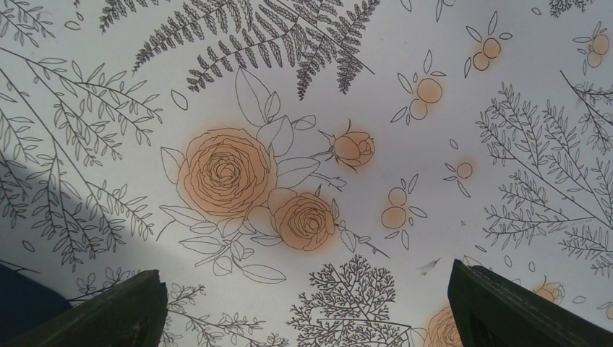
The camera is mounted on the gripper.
### Which is nearer to the camera, would you say: pixel [569, 238] or pixel [236, 267]?
Pixel [236, 267] is in front.

### How far from pixel [267, 71] is pixel [91, 176]? Answer in inches. No need to be exact.
Estimated: 3 inches.

### How far from the camera would you say pixel [375, 196] is? Answer in inches. No need to be exact.
Close to 6 inches.

### From where this photo was taken, how far away is pixel [267, 71]? Answer in inches. No need to be exact.
Its depth is about 5 inches.

